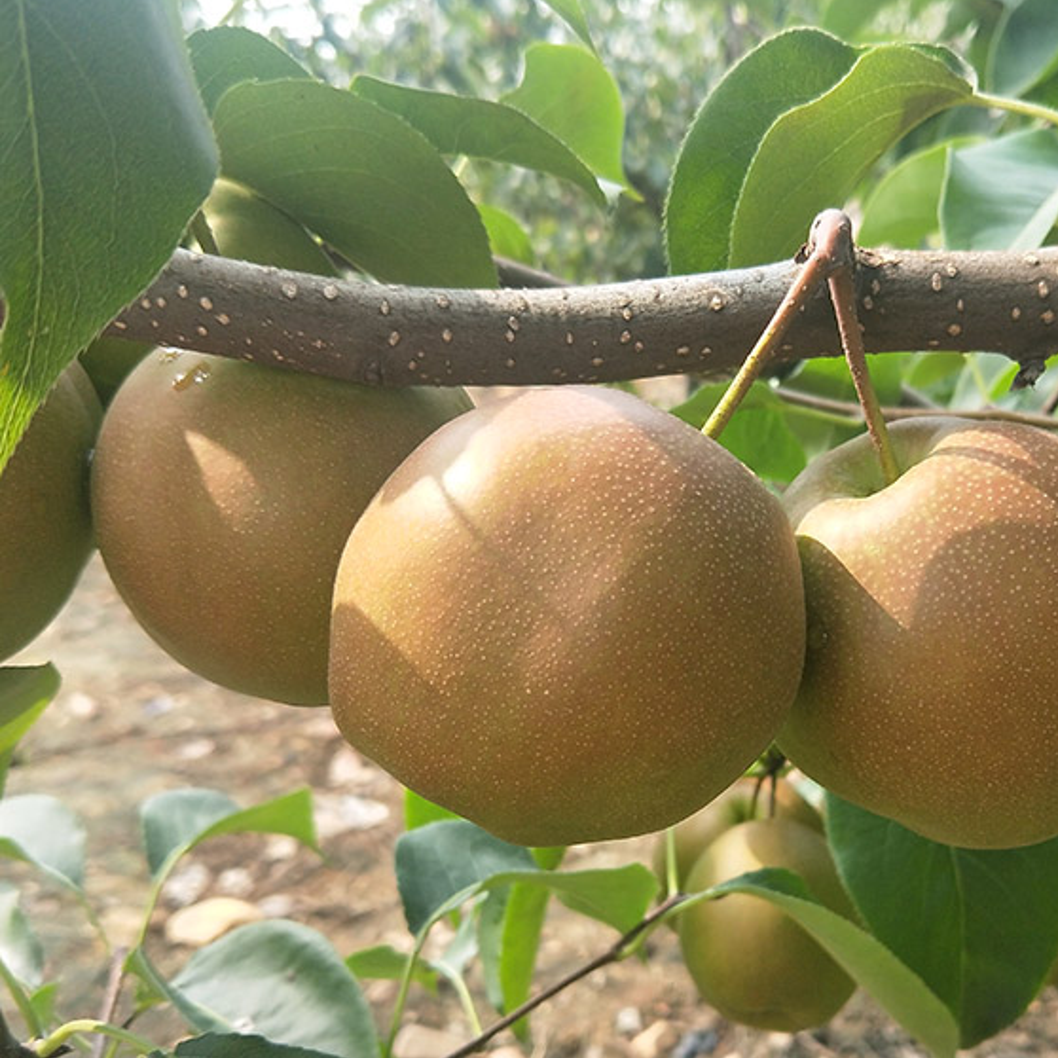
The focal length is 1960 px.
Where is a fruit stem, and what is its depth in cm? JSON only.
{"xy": [780, 321], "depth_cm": 34.0}
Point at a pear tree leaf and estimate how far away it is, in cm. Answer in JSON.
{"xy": [353, 181], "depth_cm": 40.2}
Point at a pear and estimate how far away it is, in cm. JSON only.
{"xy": [569, 619], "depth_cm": 32.9}
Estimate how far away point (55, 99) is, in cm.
28.7
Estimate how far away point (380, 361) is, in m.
0.372
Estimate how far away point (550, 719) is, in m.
0.331
